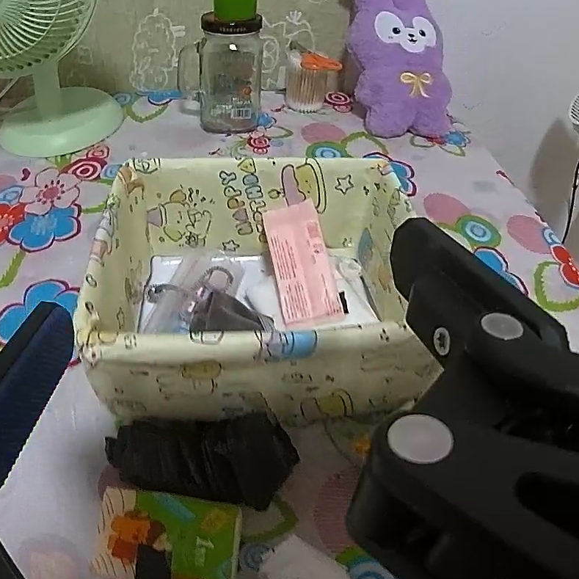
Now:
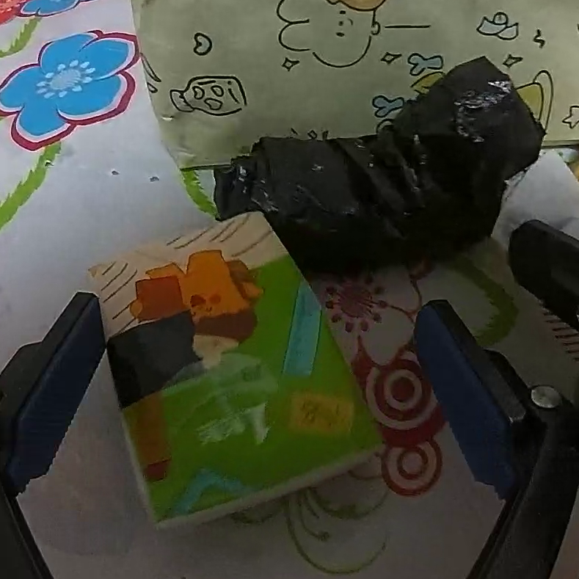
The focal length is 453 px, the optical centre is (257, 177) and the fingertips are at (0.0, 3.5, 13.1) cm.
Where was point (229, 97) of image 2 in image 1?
[137, 406]
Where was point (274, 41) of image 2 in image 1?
[157, 391]
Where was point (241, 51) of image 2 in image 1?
[140, 393]
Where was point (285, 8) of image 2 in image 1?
[161, 380]
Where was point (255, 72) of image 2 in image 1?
[149, 400]
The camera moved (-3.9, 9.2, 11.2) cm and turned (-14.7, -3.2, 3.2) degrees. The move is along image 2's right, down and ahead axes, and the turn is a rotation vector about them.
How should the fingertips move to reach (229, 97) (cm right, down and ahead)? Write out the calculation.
Same point in image 1: (137, 406)
Lens distortion: too large to triangulate
Depth by eye ≈ 13.5 cm
Right of the camera = (x − centre x) × depth / focal length = (229 − 257) × 13.5 / 453 = -0.8 cm
Down from the camera = (y − centre y) × depth / focal length = (97 − 177) × 13.5 / 453 = -2.4 cm
Offset = (right, down, depth) − fingertips = (-0.8, -2.4, 13.5) − (0.0, 3.5, 13.1) = (-0.8, -5.9, 0.4) cm
Is that point where the fingertips would close? no
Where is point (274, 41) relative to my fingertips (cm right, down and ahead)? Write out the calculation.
Same point in image 1: (157, 391)
Lens distortion: too large to triangulate
Depth by eye ≈ 12.1 cm
Right of the camera ≈ 0.4 cm
Down from the camera ≈ -3.8 cm
Offset = (right, down, depth) − fingertips = (0.4, -3.8, 12.1) − (0.0, 3.5, 13.1) = (0.4, -7.3, -1.0) cm
Is that point where the fingertips would close? no
